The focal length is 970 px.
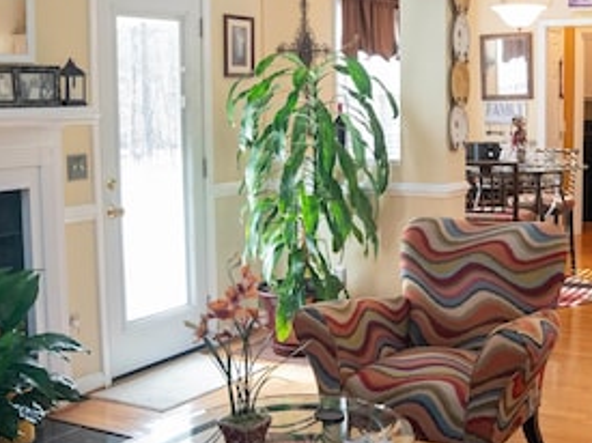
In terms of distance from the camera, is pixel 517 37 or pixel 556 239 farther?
pixel 517 37

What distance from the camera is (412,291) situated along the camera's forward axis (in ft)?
13.1

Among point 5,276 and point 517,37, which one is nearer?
point 5,276

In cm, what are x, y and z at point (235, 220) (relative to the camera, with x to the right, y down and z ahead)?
(-35, -1, 586)

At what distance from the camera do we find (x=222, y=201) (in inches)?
227

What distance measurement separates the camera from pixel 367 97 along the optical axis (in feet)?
17.4

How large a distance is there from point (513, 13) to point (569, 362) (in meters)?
3.22

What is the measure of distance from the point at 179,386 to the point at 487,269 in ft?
6.21

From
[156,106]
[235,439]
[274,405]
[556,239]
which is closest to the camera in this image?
[235,439]

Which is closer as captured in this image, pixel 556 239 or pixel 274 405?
pixel 274 405

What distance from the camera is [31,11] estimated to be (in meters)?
4.49

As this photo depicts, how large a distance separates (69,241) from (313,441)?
2392 millimetres

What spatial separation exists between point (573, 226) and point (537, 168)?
1240 mm

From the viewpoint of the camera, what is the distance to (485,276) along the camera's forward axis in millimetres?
3853

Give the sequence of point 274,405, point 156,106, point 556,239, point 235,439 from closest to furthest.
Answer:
point 235,439 < point 274,405 < point 556,239 < point 156,106

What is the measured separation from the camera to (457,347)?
12.7ft

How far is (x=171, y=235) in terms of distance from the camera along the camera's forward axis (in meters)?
5.46

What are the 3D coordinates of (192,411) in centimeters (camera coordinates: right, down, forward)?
(-47, 88, 459)

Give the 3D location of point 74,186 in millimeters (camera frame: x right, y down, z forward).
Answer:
(-1071, -175, 4827)

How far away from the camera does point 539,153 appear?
26.5ft

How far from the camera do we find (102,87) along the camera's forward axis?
16.3 feet

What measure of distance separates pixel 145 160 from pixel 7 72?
1.09 m

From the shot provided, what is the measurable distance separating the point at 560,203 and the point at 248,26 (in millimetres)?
3069
